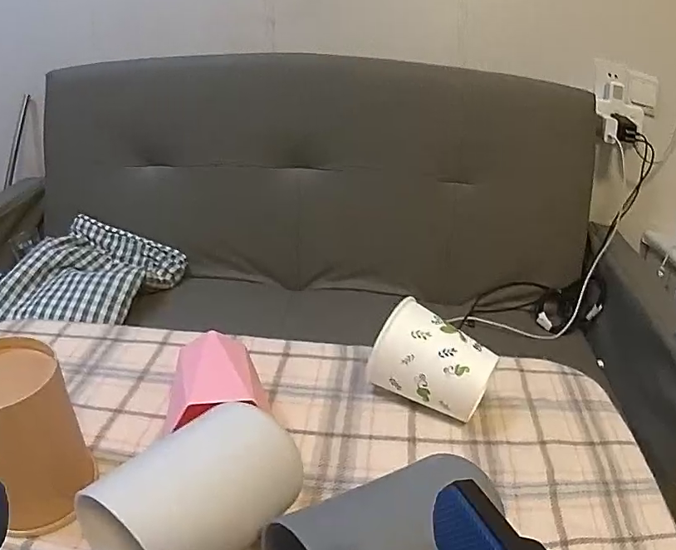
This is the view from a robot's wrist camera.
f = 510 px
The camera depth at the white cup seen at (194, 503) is 195 mm.
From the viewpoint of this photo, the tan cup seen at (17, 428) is 204 mm away.
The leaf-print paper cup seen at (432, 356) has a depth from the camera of 346 mm.
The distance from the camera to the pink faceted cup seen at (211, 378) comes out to 284 mm.
